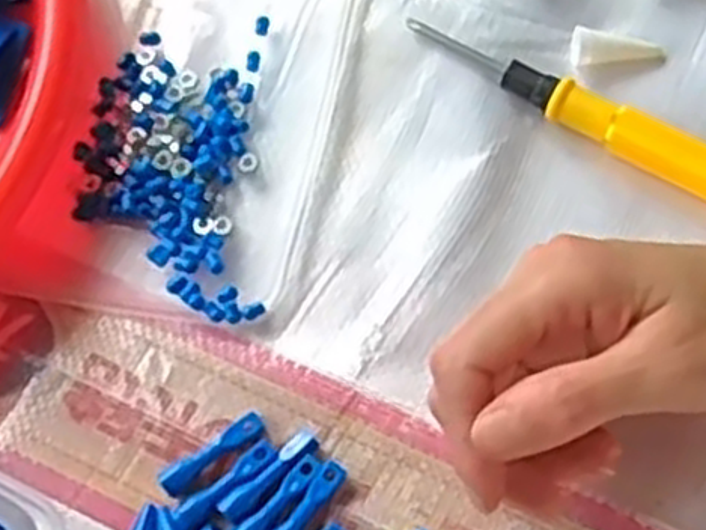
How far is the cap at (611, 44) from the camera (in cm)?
42.8
